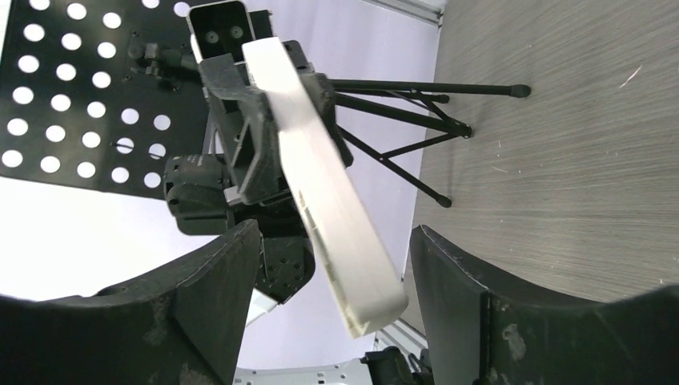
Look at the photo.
Estimate depth: the spot at 243,208. Answer in inches. Answer in JSON.
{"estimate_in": 12}
Is the spot at 216,83 nearer to the camera than the spot at 376,119, or the other way round? Answer in JSON.
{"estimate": "spot at 216,83"}
How far do you reckon the spot at 159,135 is from the spot at 417,115 (inches)? Answer in JSON.
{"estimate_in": 16}
Give me the depth of the spot at 590,127. Answer in inches. Answer in JSON.
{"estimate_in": 15}
Which of the spot at 658,180 and the spot at 159,135 is the camera farther from? Answer in JSON.
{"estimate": "spot at 159,135"}
If I'm looking through this camera, how far away is the spot at 417,115 (inches)? Answer in JSON.
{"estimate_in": 22}
From the spot at 376,119, how far is the spot at 216,83 (inches)? Answer in JSON.
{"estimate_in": 25}
Now find how far the spot at 243,208 is from the spot at 590,127. Answer in inches. Answer in JSON.
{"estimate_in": 15}
